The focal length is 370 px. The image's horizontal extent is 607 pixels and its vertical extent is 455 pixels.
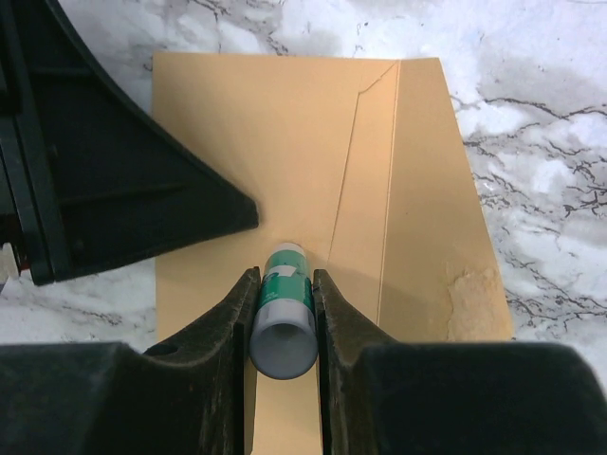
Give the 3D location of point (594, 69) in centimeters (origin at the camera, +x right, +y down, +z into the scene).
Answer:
(12.5, -7.0, 16.0)

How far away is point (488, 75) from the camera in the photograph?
0.531 feet

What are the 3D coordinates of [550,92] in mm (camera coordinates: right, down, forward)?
(107, -61, 162)

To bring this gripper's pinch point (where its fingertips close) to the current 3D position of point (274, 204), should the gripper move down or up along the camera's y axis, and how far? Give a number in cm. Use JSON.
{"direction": "up", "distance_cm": 3.2}

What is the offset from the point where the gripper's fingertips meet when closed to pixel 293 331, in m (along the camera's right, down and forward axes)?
(0.002, 0.010, -0.042)

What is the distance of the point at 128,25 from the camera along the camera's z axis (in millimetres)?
166

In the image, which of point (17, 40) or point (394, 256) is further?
point (394, 256)

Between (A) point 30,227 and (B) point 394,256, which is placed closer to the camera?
(A) point 30,227

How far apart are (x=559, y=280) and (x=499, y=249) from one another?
0.107 feet

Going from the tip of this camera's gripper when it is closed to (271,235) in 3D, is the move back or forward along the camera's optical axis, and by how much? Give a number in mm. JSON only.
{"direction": "forward", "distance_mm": 28}

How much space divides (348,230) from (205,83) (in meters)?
0.094

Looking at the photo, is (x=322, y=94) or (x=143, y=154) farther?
(x=322, y=94)

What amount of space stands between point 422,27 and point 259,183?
0.325ft

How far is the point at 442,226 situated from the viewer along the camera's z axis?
0.172 metres

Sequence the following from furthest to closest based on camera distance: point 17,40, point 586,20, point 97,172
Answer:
1. point 586,20
2. point 97,172
3. point 17,40

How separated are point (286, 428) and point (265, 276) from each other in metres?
0.100

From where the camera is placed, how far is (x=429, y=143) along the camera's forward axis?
16.7 cm

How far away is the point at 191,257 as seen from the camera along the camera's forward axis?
0.181 meters

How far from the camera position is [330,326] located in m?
0.089

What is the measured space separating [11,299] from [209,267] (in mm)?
107

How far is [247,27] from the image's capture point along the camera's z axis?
0.163 metres

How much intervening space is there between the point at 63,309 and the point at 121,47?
0.133 m

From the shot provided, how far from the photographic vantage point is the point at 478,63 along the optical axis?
0.529 feet

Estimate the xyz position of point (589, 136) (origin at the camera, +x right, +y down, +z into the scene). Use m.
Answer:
(0.126, -0.042, 0.164)

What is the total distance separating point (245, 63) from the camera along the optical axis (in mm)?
165

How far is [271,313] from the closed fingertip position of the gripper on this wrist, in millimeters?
41

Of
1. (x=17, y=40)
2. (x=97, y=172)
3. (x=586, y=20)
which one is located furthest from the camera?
(x=586, y=20)
